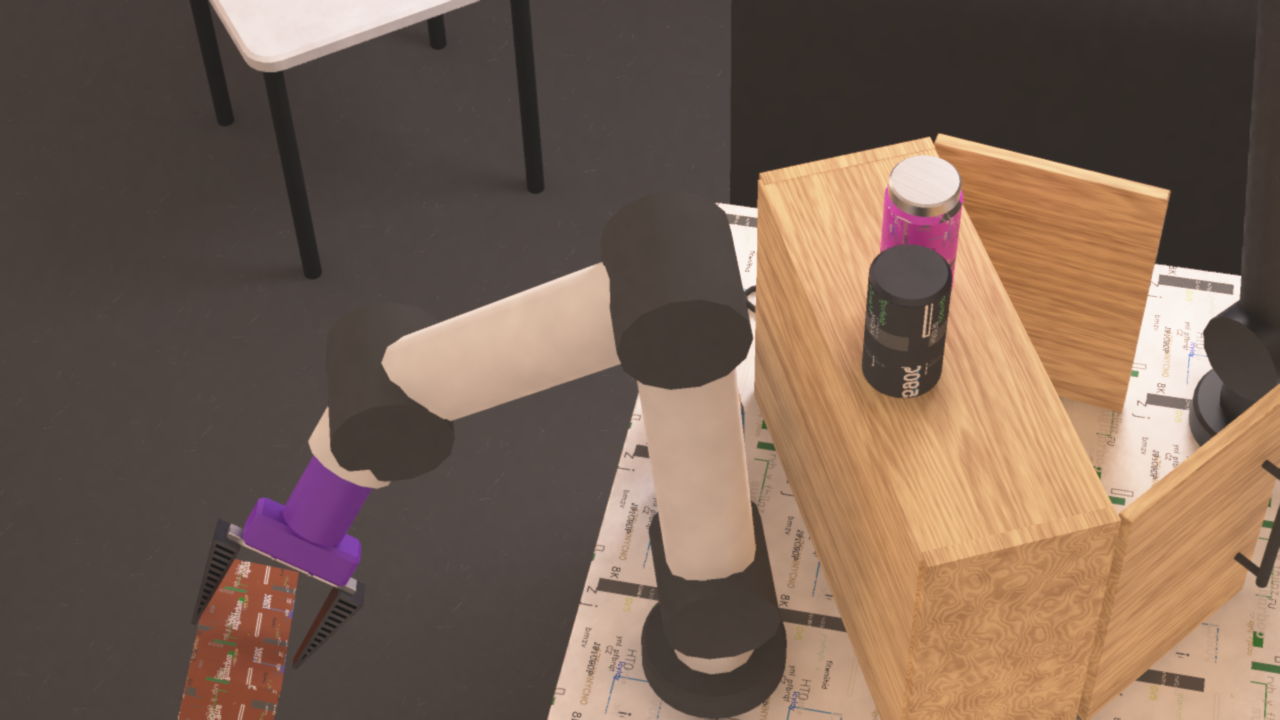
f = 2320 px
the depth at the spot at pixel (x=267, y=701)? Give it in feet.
6.3 feet.

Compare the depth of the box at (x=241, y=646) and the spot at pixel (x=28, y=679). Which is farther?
The spot at pixel (x=28, y=679).

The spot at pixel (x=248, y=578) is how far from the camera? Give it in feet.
6.7 feet.

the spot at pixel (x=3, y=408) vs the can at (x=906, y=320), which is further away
The spot at pixel (x=3, y=408).

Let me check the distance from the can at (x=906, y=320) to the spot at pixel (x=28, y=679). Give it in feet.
5.6 feet.

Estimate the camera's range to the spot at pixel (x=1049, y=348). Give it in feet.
7.3 feet.

